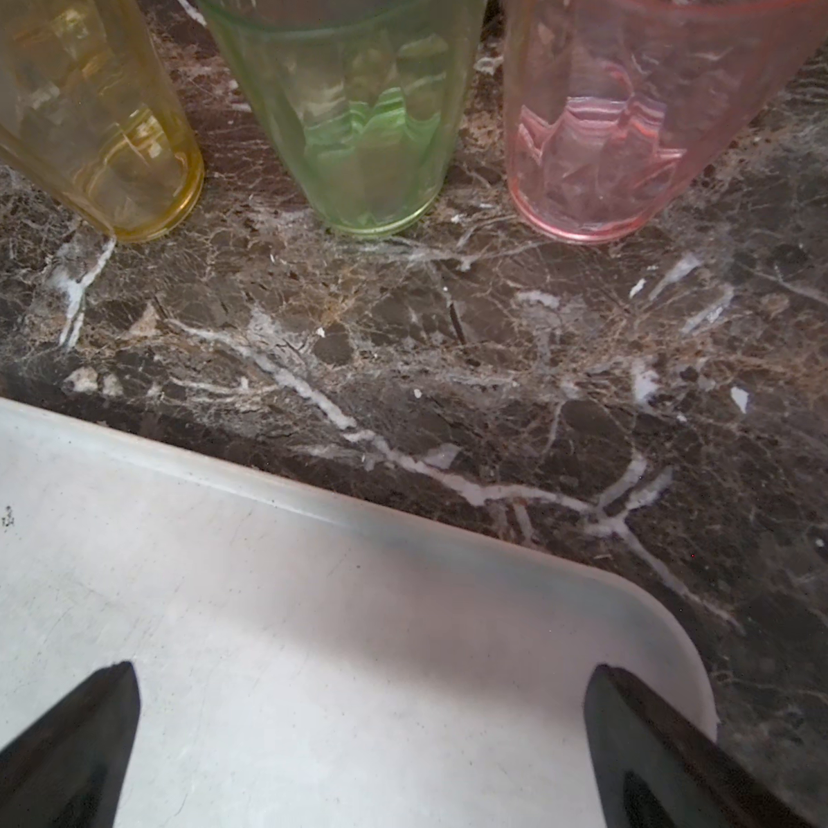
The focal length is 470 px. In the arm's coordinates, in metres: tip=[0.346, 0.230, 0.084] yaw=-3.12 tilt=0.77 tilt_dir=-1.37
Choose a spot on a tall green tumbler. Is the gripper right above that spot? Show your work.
Tall green tumbler: pixel (352, 70)
Where the gripper would land: (387, 645)
Offset right in the picture ≈ 0.004 m
Offset up in the picture ≈ 0.134 m
Picture right, in the arm's axes = (cos(yaw), sin(yaw)) = (cos(-3.12), sin(-3.12)) = (-1.000, -0.022)
Picture up, in the arm's axes = (-sin(yaw), cos(yaw)) = (0.022, -1.000)
Move = offset right * picture right + offset up * picture up = 0.004 * (-1.000, -0.022) + 0.134 * (0.022, -1.000) = (-0.001, -0.134) m
New position = tip + move = (0.346, 0.230) + (-0.001, -0.134) = (0.345, 0.096) m
Distance to move = sqrt((-0.001)^2 + (-0.134)^2) = 0.134 m
Lined up (within 0.02 m)? 0.134 >= 0.02, so no
